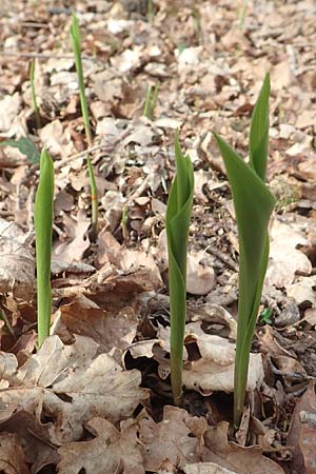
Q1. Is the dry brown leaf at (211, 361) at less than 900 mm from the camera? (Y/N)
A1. Y

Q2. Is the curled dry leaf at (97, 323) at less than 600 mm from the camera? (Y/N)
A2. Y

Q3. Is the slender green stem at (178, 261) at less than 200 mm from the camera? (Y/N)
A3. N

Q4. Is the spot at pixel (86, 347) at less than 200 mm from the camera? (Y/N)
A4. N

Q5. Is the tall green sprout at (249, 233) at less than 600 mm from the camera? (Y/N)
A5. Y

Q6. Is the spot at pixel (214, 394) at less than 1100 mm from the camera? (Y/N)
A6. Y

